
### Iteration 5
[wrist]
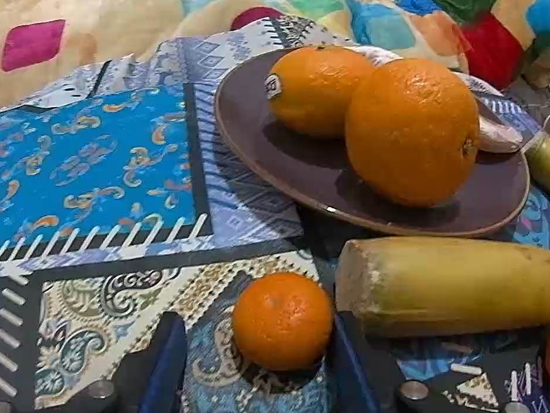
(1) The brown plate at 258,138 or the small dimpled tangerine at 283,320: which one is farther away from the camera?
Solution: Probably the brown plate.

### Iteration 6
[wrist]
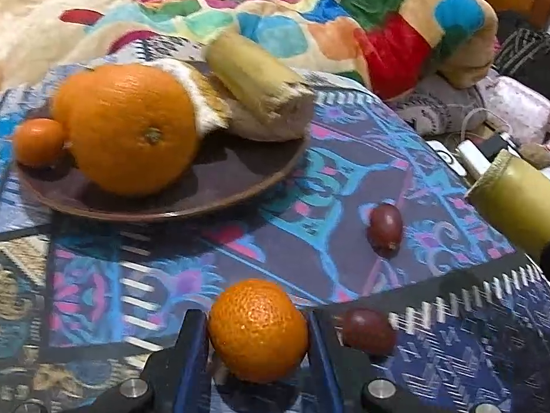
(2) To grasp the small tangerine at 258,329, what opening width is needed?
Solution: Something like 3.1 cm.
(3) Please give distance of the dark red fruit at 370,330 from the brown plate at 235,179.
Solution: Somewhere around 10.8 cm.
